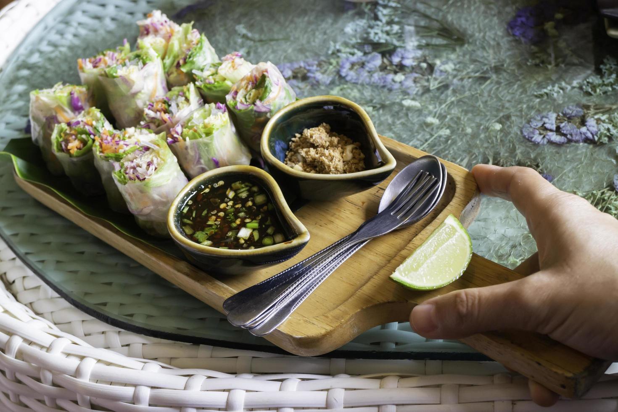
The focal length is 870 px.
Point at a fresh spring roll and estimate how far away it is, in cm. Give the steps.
Pixel: (150, 183)
Edge pixels: (149, 141), (151, 234)
Span in pixels = √((151 - 149)² + (234 - 141)²) = 93 px
Actual span ≈ 6.0 cm
Depth = focal length · actual span / span in pixels = 870 · 6.0 / 93 = 56.1 cm
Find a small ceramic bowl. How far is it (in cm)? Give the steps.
Pixel: (238, 256)
Edge pixels: (167, 218), (308, 235)
Span in pixels = √((308 - 167)² + (235 - 218)²) = 142 px
Actual span ≈ 8.5 cm
Depth = focal length · actual span / span in pixels = 870 · 8.5 / 142 = 52.1 cm
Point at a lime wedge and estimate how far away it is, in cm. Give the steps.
Pixel: (437, 258)
Edge pixels: (405, 286), (467, 231)
Span in pixels = √((467 - 405)² + (286 - 231)²) = 83 px
Actual span ≈ 4.9 cm
Depth = focal length · actual span / span in pixels = 870 · 4.9 / 83 = 51.4 cm
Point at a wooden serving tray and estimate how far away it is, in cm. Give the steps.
Pixel: (361, 279)
Edge pixels: (19, 184), (603, 361)
Span in pixels = √((603 - 19)² + (361 - 184)²) = 610 px
Actual span ≈ 36.7 cm
Depth = focal length · actual span / span in pixels = 870 · 36.7 / 610 = 52.3 cm
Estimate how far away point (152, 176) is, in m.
0.547
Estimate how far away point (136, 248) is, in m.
0.560
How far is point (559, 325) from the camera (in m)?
0.447
